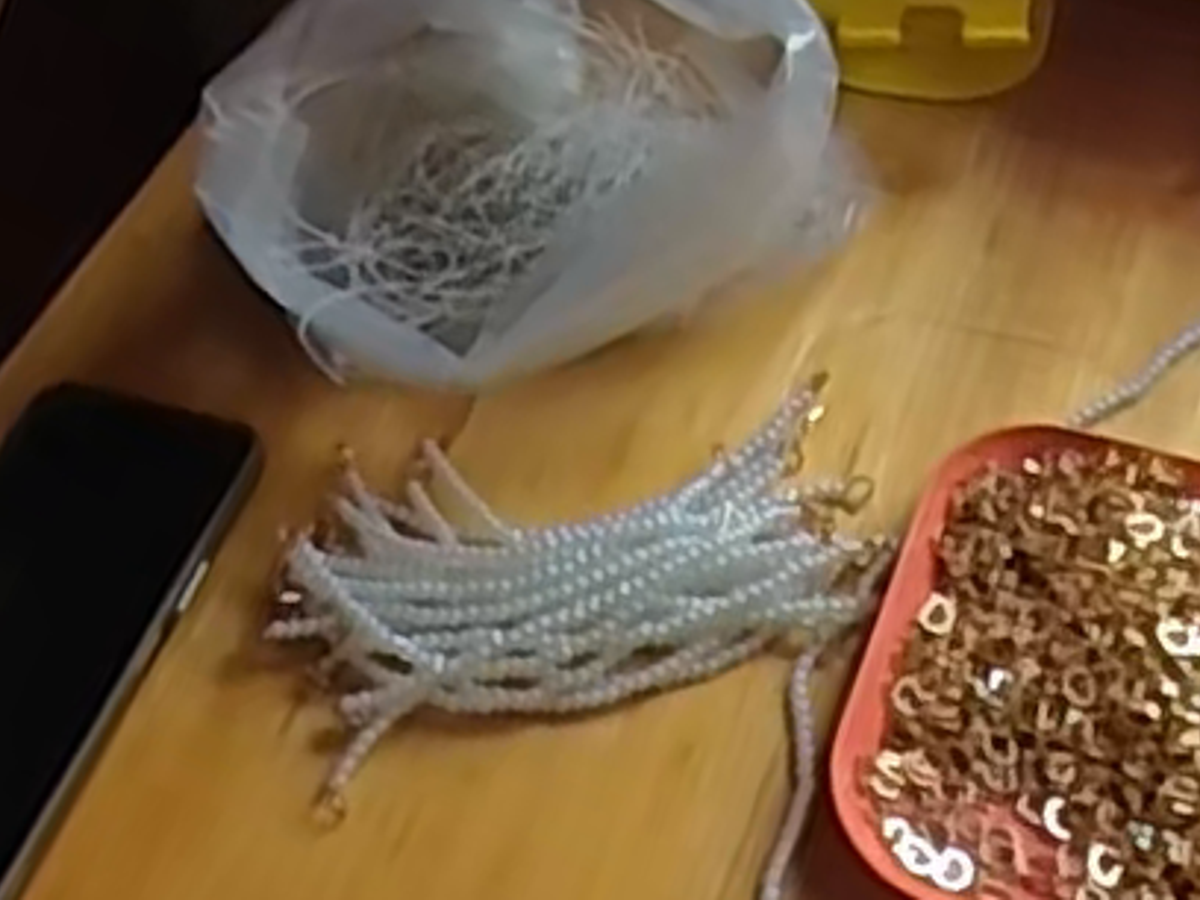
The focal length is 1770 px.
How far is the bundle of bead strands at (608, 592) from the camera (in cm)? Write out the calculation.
Edge pixels: (322, 663), (867, 484)
Actual size ≈ 15.6 cm
Size in the image = √((867 - 322)² + (663 - 484)²) = 574 px
Distance from the camera = focal length × actual size / size in the image = 1770 × 15.6 / 574 = 48.1 cm
